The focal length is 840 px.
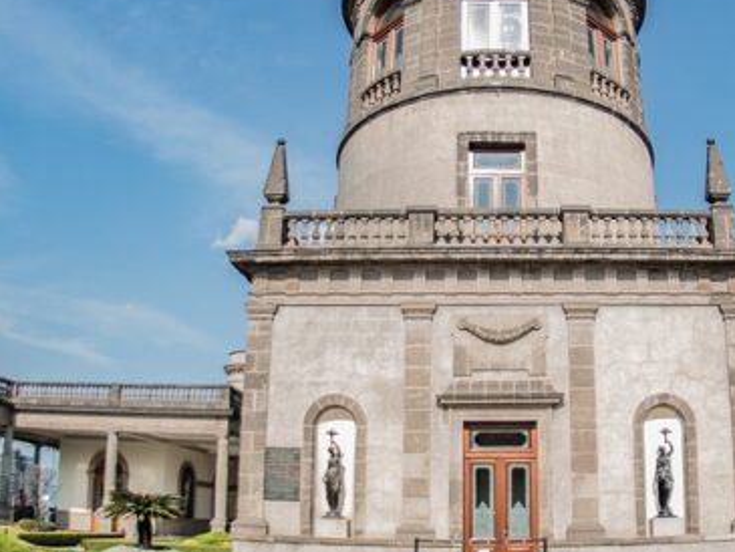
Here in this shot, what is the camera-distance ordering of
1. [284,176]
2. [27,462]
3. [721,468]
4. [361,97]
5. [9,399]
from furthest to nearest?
1. [27,462]
2. [9,399]
3. [361,97]
4. [284,176]
5. [721,468]

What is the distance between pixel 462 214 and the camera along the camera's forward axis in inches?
856

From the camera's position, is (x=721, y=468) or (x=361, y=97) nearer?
(x=721, y=468)

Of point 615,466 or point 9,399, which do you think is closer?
point 615,466

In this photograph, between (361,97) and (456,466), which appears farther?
(361,97)

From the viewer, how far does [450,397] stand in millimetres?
19920

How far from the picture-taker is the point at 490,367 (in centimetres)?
2023

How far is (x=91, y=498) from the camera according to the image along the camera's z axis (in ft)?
143

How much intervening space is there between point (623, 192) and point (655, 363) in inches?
254

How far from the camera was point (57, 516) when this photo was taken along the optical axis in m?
45.3

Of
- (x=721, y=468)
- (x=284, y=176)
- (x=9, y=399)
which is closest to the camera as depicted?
(x=721, y=468)

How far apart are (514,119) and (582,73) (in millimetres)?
2762

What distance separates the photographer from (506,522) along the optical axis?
19443 mm

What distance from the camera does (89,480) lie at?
145ft

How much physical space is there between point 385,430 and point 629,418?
591 cm

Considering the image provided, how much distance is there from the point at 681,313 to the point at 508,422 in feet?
16.9

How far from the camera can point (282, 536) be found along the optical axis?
19841 millimetres

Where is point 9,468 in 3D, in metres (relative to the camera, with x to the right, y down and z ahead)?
(-16.81, 9.36, 42.58)

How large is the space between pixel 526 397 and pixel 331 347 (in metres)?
4.98

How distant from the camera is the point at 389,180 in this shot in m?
24.8

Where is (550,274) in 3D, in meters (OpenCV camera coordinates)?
(4.69, -0.01, 20.68)

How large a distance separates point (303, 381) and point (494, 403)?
15.5ft

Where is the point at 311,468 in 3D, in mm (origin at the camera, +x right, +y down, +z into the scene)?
(-1229, 4658, 20332)
